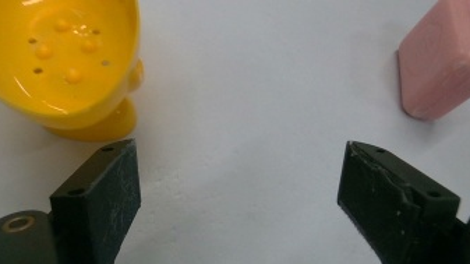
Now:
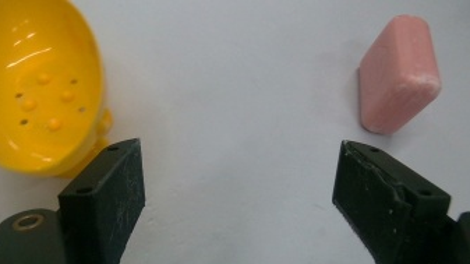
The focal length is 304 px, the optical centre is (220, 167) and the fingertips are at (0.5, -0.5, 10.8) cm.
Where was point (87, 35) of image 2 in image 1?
out of view
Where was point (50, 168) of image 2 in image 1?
[66, 122]
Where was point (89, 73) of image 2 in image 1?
[115, 25]
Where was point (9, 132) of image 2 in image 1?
[20, 79]
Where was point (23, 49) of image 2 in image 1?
out of view
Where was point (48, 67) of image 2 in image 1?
[68, 13]
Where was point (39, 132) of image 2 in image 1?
[55, 82]
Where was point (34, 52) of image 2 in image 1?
out of view
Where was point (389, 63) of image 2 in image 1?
[443, 40]
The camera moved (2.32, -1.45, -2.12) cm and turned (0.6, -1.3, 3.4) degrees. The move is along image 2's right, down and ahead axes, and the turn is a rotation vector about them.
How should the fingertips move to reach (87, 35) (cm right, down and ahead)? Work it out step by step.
Match in image 1: out of view, so can't triangulate
Depth by eye: about 17.8 cm
Right of the camera = (x - centre x) * depth / focal length = (87 - 220) * 17.8 / 304 = -7.8 cm
Down from the camera = (y - centre y) * depth / focal length = (35 - 167) * 17.8 / 304 = -7.7 cm
From the fingertips = (right, down, depth) - fingertips = (-7.8, -7.7, 17.8) - (0.5, -0.5, 10.8) = (-8.3, -7.2, 7.0) cm
Between the fingers? no
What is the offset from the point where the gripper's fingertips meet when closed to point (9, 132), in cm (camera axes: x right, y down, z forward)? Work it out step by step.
Match in image 1: (20, 79)
Lens distortion: small
Corrected for the turn = (20, 79) rotated by (-0.6, 1.3, -3.4) degrees = (26, 95)
Parallax in y = 95 - 132 = -37 px
Pixels from centre = 95 - 167 = -72 px
Depth = (focal length * move down - pixels from centre * move ahead) / parallax = (304 * (-1.45) - (-72) * (-2.12)) / (-37) = (-440.8 - 152.64) / (-37) = -593.44 / (-37) = 16.0 cm
Right of the camera = (x - centre x) * depth / focal length = (9 - 220) * 16.0 / 304 = -11.1 cm
Down from the camera = (y - centre y) * depth / focal length = (132 - 167) * 16.0 / 304 = -1.8 cm
From the fingertips = (right, down, depth) - fingertips = (-11.1, -1.8, 16.0) - (0.5, -0.5, 10.8) = (-11.6, -1.3, 5.2) cm
Between the fingers? no
